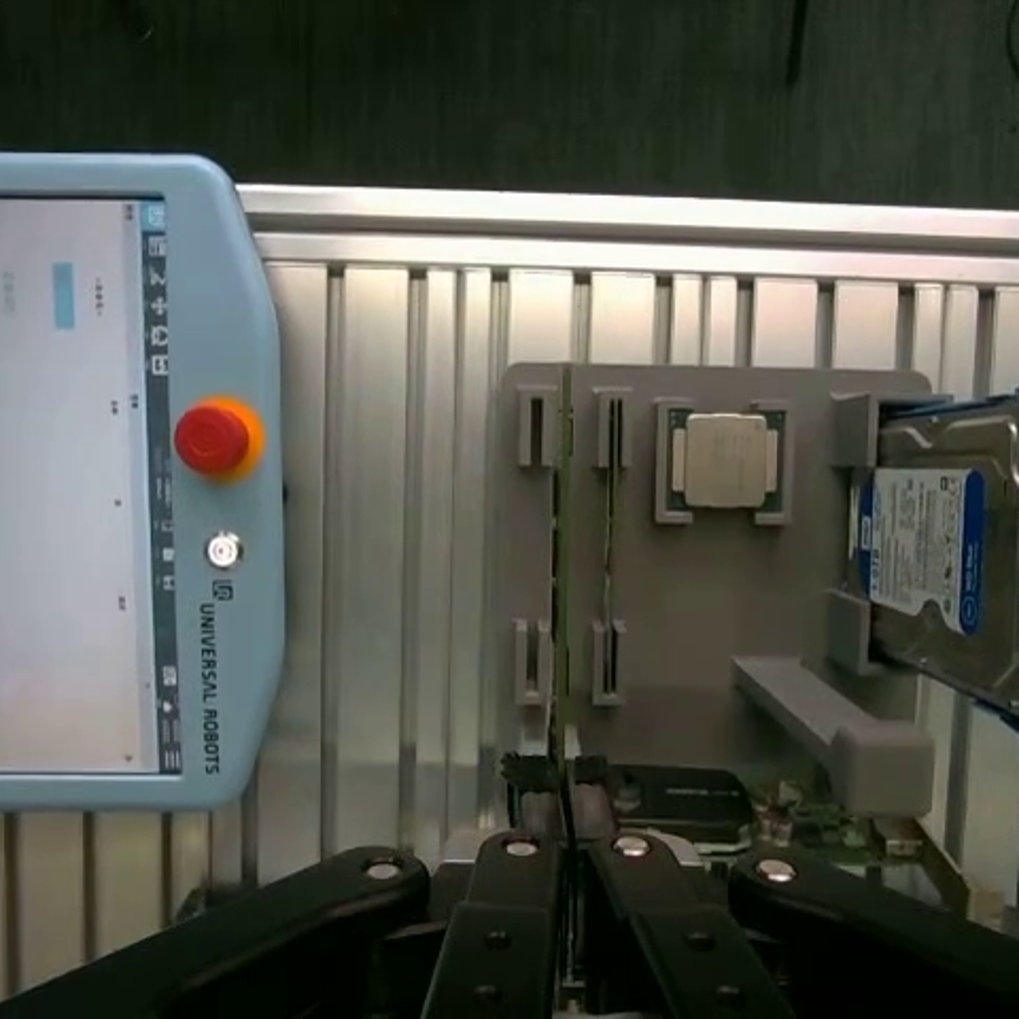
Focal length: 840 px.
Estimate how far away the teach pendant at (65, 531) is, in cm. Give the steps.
Actual span ≈ 29.2 cm
Edges: (65, 156), (65, 807)
Span in pixels = 807 - 156 = 651 px
Distance = focal length * actual span / span in pixels = 840 * 29.2 / 651 = 37.7 cm
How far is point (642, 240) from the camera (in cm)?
40.9
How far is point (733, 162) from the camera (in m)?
1.250
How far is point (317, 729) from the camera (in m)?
0.416
